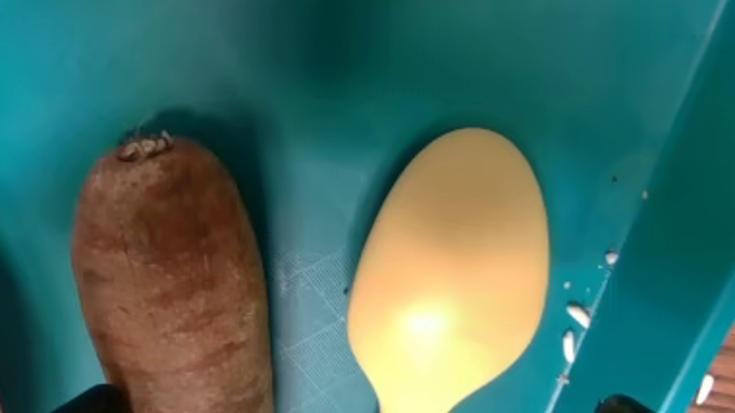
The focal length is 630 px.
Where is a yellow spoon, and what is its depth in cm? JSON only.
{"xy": [452, 271], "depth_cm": 10.4}
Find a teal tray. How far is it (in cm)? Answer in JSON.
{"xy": [303, 4], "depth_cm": 9.5}
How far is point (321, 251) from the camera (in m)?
0.11
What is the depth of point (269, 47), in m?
0.10
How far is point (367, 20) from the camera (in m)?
0.10
